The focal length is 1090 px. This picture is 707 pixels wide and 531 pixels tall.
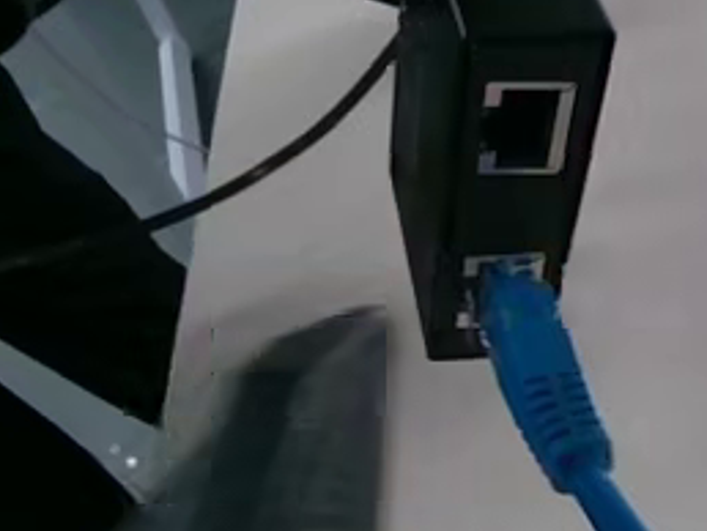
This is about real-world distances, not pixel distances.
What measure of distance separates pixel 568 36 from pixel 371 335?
0.175ft

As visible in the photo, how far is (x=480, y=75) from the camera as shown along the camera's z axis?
0.13m

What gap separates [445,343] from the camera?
16.2cm

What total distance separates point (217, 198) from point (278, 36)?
0.414 feet

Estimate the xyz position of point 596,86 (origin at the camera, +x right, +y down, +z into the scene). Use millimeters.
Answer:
(31, -23, 135)

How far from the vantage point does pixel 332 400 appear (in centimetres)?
8.2

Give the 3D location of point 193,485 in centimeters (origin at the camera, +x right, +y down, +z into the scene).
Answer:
(-1.0, 1.4, 7.3)

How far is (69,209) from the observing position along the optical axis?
0.92 metres

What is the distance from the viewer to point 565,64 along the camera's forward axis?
0.13 m

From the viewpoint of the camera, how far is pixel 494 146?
13.9 centimetres

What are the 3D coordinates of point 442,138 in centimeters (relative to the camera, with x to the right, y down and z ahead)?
(1.2, -1.7, 14.2)

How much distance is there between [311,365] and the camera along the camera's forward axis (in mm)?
84

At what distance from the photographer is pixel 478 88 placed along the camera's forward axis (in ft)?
0.44

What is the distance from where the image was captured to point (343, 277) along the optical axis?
0.38 m
